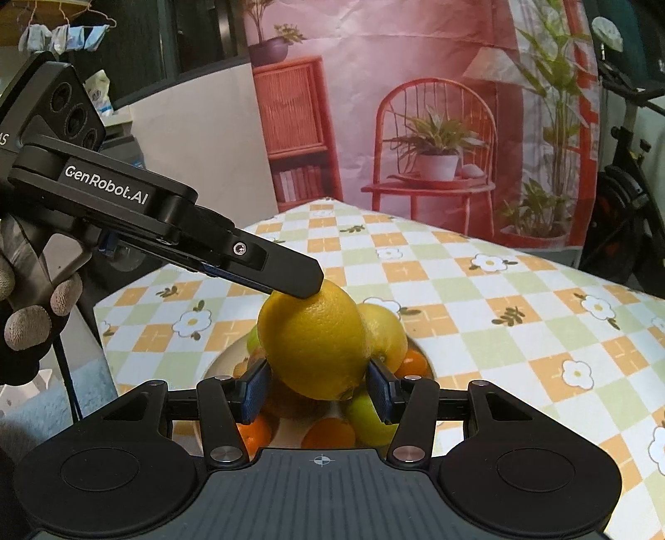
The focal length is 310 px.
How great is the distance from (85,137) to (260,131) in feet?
3.689

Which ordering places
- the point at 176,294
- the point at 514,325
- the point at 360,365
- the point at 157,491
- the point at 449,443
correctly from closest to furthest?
the point at 157,491 < the point at 360,365 < the point at 449,443 < the point at 514,325 < the point at 176,294

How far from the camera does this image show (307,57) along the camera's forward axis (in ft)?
2.352

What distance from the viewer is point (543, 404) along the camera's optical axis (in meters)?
0.202

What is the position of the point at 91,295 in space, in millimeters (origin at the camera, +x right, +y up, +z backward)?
(-807, -19, -891)

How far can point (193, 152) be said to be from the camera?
1.170m

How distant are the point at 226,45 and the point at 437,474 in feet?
5.176

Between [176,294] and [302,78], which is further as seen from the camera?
[302,78]

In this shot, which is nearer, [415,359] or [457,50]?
[415,359]

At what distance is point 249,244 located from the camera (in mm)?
119

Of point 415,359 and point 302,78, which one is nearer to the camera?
point 415,359

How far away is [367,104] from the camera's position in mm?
791

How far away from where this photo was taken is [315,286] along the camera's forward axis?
12.2 cm

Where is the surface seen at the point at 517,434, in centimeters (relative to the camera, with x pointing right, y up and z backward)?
(4.5, -3.3, -5.4)

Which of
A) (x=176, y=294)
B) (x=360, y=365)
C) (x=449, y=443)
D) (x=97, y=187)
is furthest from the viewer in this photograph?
(x=176, y=294)

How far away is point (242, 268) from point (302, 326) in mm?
33

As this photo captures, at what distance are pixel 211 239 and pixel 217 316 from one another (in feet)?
0.977

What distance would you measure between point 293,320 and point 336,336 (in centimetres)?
1.8

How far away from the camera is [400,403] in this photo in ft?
0.304

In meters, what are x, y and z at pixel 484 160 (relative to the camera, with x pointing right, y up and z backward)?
(0.542, 0.427, -0.846)

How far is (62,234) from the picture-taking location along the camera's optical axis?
0.110 metres

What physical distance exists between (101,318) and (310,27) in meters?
0.912

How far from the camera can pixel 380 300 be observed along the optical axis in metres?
0.369
